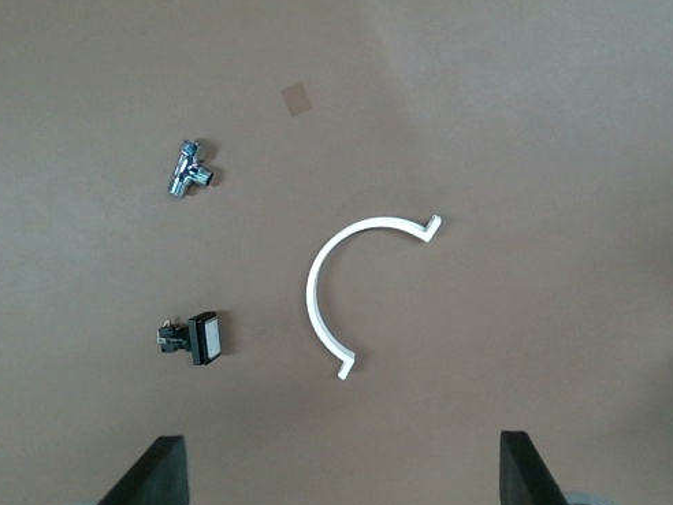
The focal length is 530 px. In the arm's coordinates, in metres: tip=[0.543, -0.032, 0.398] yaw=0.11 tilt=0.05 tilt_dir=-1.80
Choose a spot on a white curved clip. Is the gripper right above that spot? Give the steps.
White curved clip: pixel (421, 231)
Going straight down, the gripper lands at: (375, 252)
Gap right in the picture ≈ 0.049 m
Gap up in the picture ≈ 0.023 m
Picture right, in the arm's axes = (cos(yaw), sin(yaw)) = (cos(0.11), sin(0.11)) = (0.994, 0.110)
Picture up, in the arm's axes = (-sin(yaw), cos(yaw)) = (-0.110, 0.994)
Move = gap right × picture right + gap up × picture up = 0.049 × (0.994, 0.110) + 0.023 × (-0.110, 0.994) = (0.046, 0.028) m
New position = tip + move = (0.543, -0.032) + (0.046, 0.028) = (0.589, -0.004) m
Length of the move = √(0.046² + 0.028²) = 0.054 m
Lined up (within 0.02 m)? 0.054 ≥ 0.02, so no
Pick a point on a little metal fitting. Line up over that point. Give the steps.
Little metal fitting: pixel (190, 173)
Going straight down, the gripper lands at: (375, 252)
Gap right in the picture ≈ -0.187 m
Gap up in the picture ≈ 0.087 m
Picture right, in the arm's axes = (cos(yaw), sin(yaw)) = (cos(0.11), sin(0.11)) = (0.994, 0.110)
Picture up, in the arm's axes = (-sin(yaw), cos(yaw)) = (-0.110, 0.994)
Move = gap right × picture right + gap up × picture up = -0.187 × (0.994, 0.110) + 0.087 × (-0.110, 0.994) = (-0.195, 0.066) m
New position = tip + move = (0.543, -0.032) + (-0.195, 0.066) = (0.348, 0.034) m
Length of the move = √((-0.195)² + 0.066²) = 0.206 m
Lined up before the move (within 0.02 m)? 0.206 ≥ 0.02, so no
